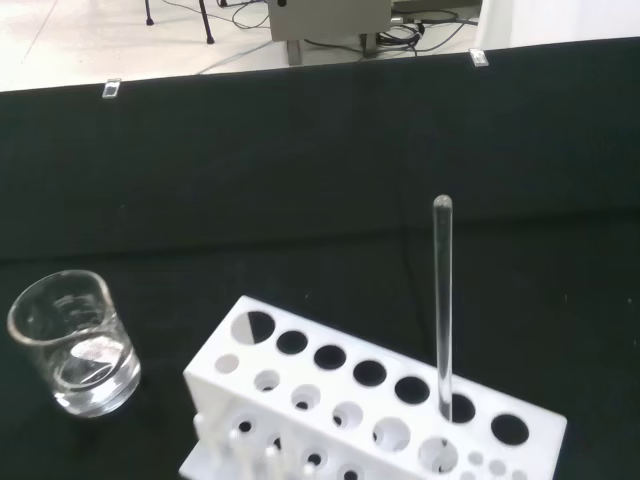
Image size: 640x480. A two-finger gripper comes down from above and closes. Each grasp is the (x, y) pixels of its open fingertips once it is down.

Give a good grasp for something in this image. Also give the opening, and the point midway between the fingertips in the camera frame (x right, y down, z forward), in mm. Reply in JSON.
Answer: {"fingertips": [[9, 362], [129, 300]], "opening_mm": 90, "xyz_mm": [-184, 66, 451]}

